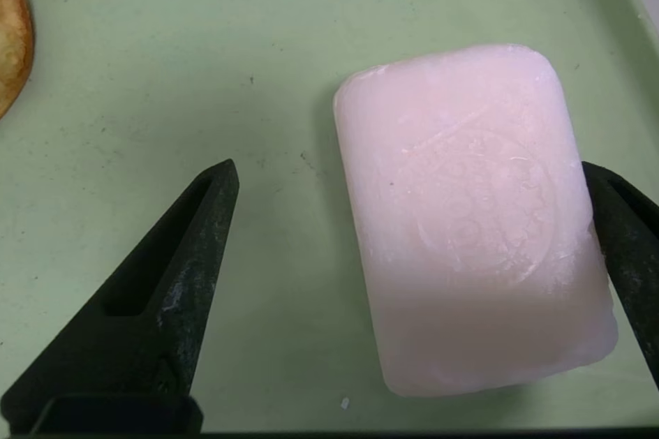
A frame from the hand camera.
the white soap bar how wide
about 2.3in
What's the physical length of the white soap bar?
about 3.3in
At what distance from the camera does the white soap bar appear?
about 4.3in
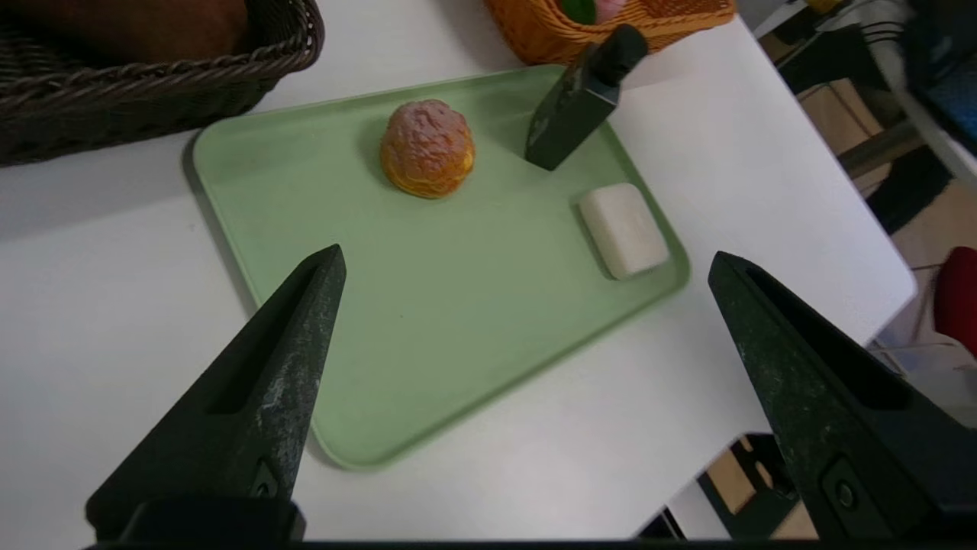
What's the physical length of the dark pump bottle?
about 5.4in
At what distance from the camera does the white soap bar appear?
about 17.3in
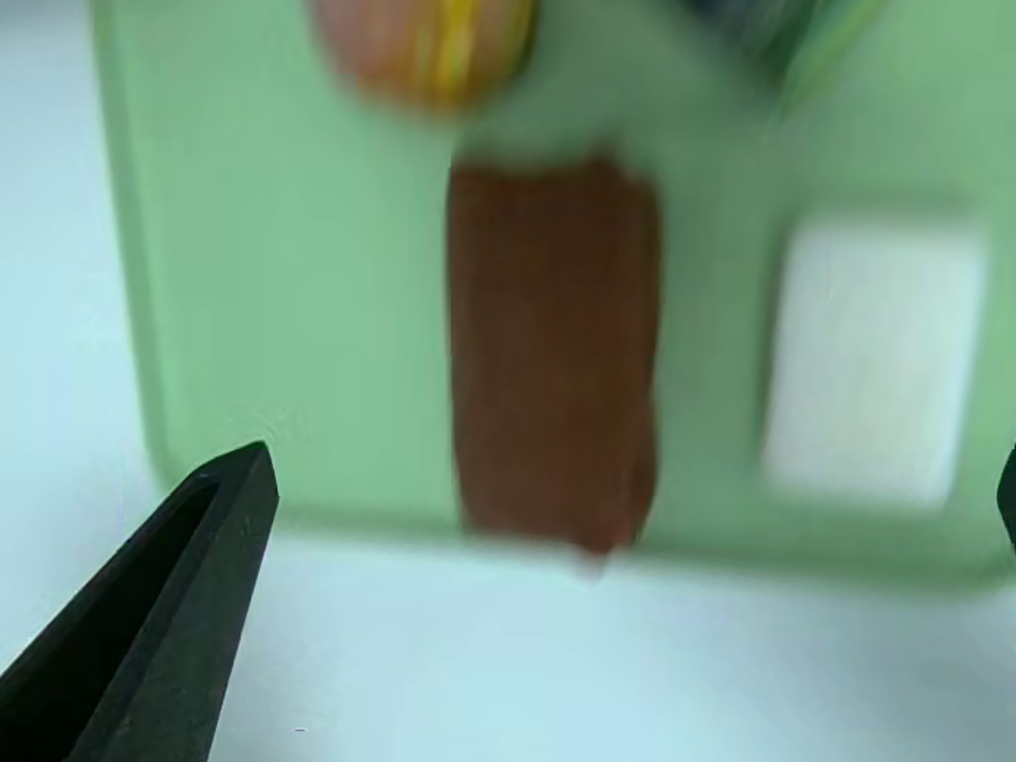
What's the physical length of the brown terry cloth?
about 4.7in
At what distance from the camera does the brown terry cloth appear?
about 11.5in
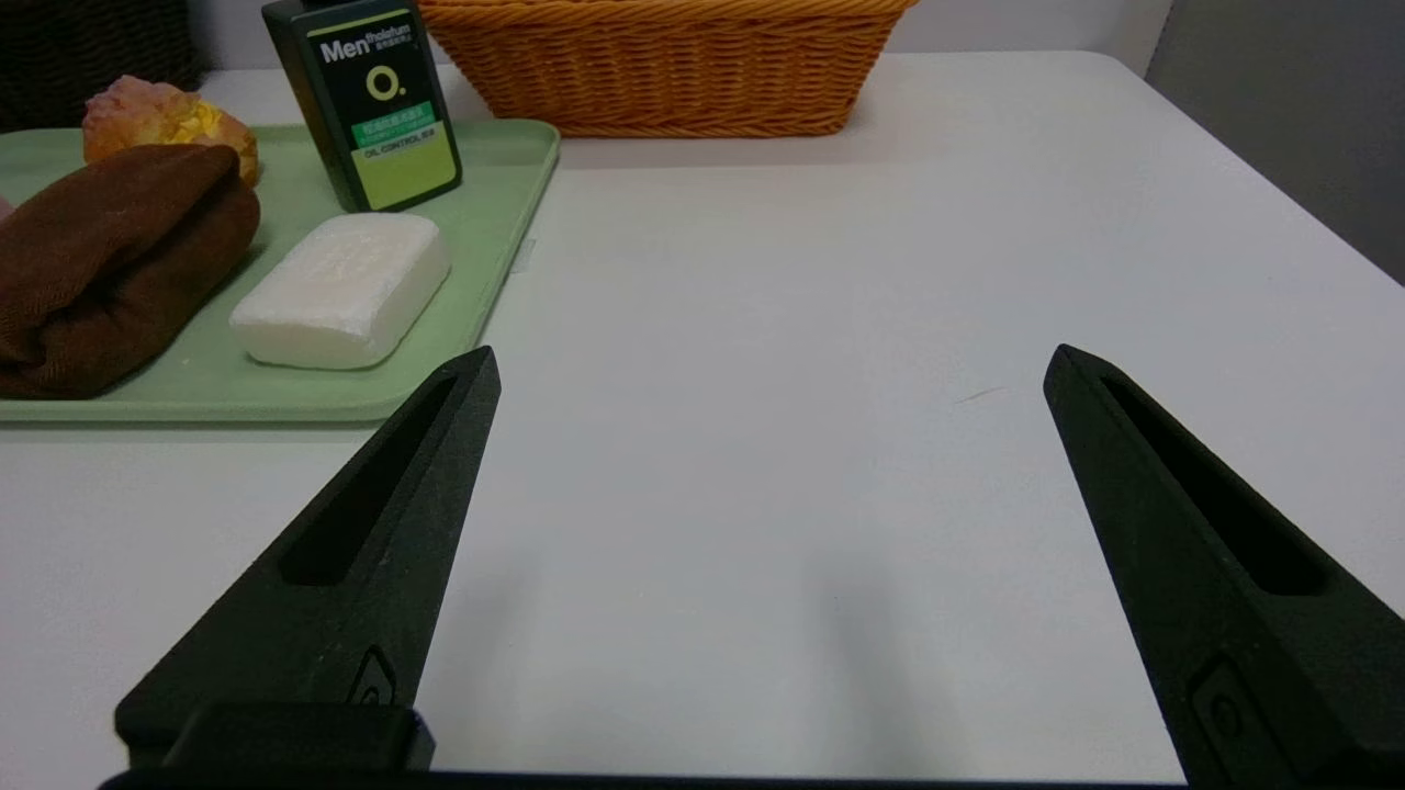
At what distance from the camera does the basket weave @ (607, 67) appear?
about 16.2in
